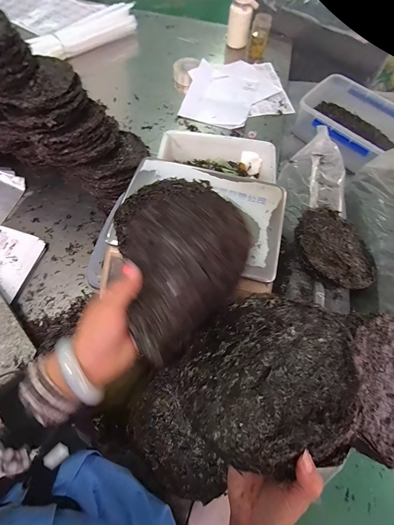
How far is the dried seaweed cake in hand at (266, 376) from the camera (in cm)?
31.4
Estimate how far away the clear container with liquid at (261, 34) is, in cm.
120.8
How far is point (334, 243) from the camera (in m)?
0.577
